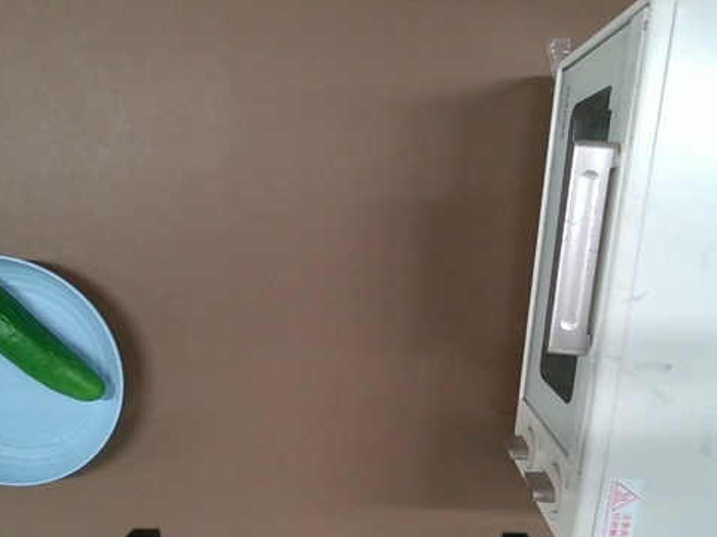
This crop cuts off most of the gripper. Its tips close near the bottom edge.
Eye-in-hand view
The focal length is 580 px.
lateral correction for the silver bar handle located at (583,246): Right.
the silver bar handle located at (583,246) distance from lens: 354 millimeters.
Fingers up or down in cam image for the silver bar handle located at (583,246): Up.
